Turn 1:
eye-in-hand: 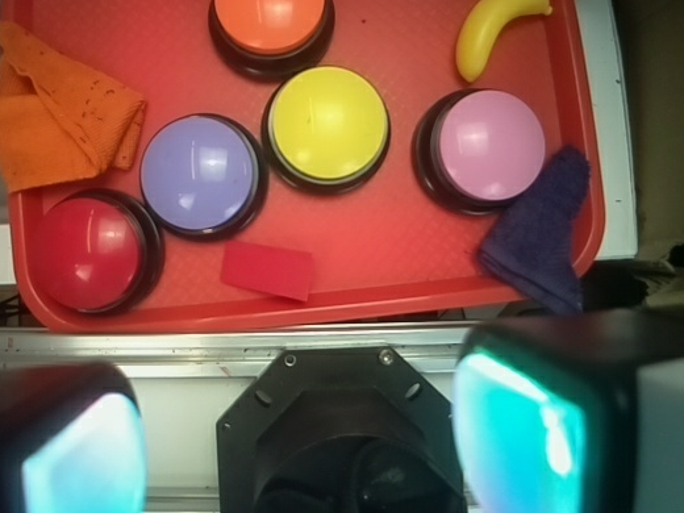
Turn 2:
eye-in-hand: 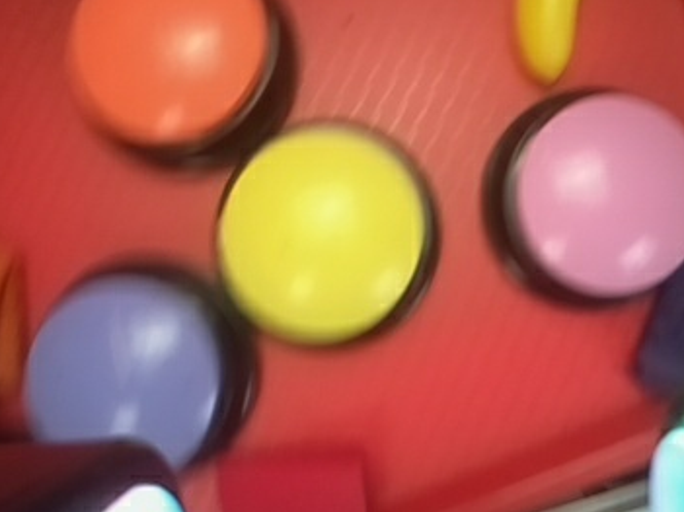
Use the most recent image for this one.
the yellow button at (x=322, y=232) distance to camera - 8.9 in
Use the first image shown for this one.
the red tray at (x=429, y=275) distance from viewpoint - 11.9 in
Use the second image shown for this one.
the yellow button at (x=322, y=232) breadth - 3.1 in
